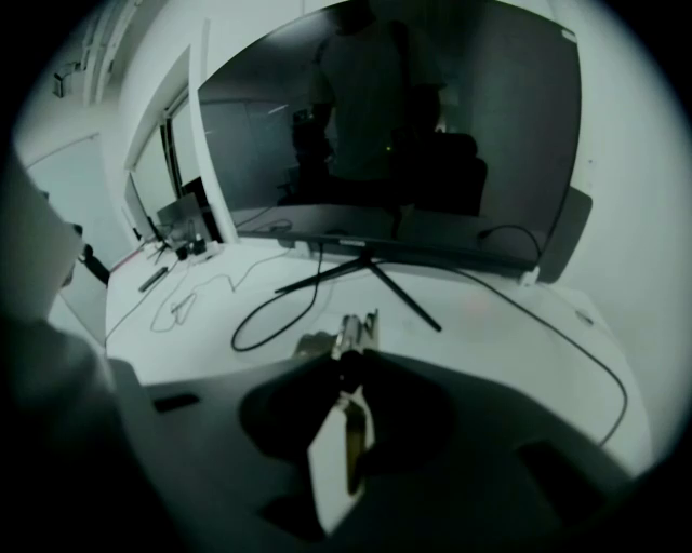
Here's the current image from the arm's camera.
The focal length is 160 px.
In this image, the depth of the surface at (361, 299) is roughly 306 mm.
The surface at (347, 228) is at a depth of 254 mm.
Seen from the camera, the surface at (429, 237) lies at a depth of 218 mm.
The distance between the lens and the surface at (482, 238) is 189 mm.
Measured from the camera, the surface at (330, 231) is 269 mm away.
In camera coordinates, the surface at (480, 259) has a depth of 208 mm.
